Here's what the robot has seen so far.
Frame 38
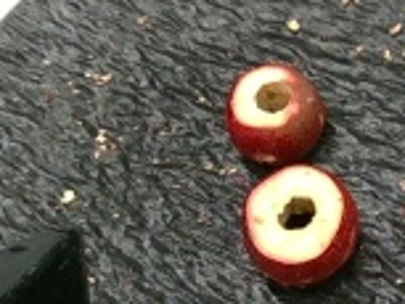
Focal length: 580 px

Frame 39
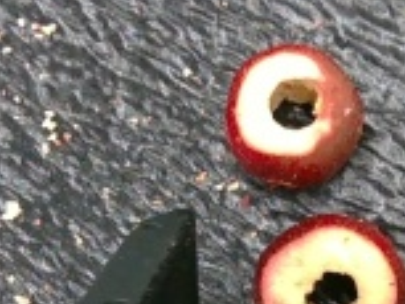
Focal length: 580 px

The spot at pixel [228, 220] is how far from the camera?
Roughly 0.132 m

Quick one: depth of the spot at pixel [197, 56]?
Roughly 0.142 m

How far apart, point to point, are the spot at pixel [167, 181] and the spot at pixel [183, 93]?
Roughly 0.021 m

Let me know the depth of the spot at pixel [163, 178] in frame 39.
Roughly 0.138 m

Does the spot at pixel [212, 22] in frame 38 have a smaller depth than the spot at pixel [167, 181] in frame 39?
No

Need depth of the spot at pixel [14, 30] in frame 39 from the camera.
Roughly 0.152 m

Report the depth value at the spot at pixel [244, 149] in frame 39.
Roughly 0.117 m

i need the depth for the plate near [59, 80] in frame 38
Roughly 0.213 m

